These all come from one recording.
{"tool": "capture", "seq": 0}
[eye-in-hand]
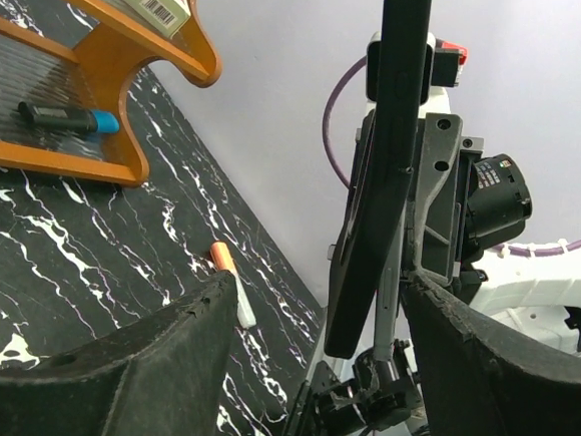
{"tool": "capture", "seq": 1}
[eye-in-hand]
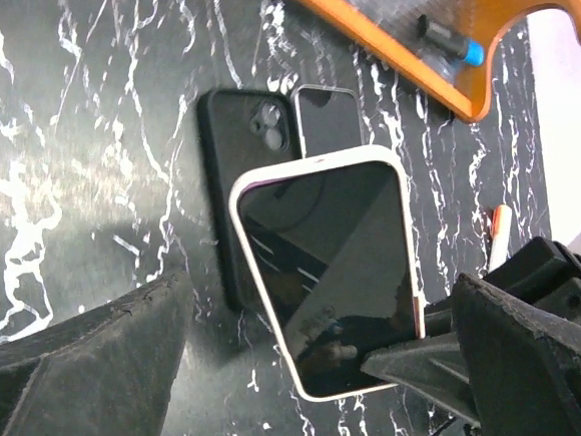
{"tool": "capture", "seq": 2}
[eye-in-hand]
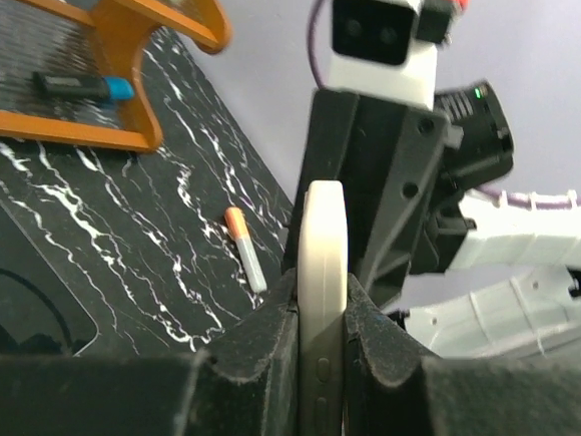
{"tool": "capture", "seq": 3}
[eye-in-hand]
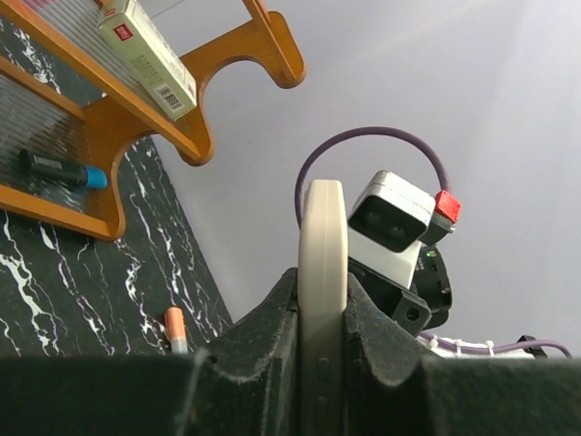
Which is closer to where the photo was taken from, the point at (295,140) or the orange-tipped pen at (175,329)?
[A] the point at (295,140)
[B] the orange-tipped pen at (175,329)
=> B
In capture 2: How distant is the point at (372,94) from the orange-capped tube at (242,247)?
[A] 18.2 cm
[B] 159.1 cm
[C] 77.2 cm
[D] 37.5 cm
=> D
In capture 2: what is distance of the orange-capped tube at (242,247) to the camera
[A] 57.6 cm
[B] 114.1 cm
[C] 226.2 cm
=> A
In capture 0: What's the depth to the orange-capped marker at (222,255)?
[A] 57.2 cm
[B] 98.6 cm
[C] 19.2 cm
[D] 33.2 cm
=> A
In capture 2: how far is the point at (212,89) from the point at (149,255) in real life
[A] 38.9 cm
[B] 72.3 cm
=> A
